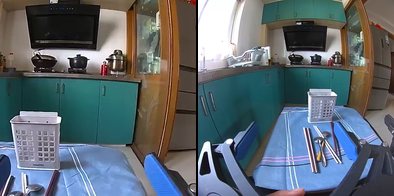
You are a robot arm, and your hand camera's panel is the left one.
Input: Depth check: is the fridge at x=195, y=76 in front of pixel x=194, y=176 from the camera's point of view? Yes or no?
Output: No.
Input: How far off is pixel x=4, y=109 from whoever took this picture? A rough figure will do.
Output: Roughly 1.2 m.
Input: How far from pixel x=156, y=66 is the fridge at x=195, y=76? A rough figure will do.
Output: Roughly 0.7 m.
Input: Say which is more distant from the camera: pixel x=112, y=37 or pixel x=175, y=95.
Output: Pixel x=112, y=37.
